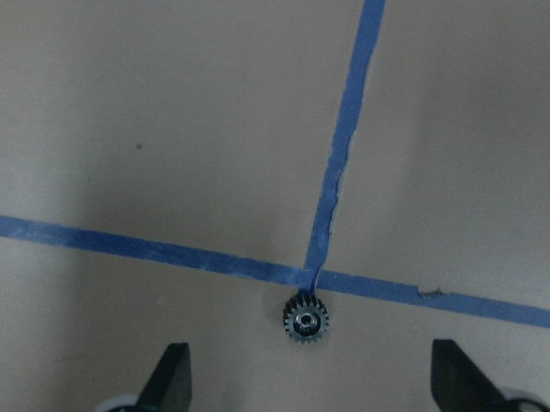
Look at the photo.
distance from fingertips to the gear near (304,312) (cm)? 3 centimetres
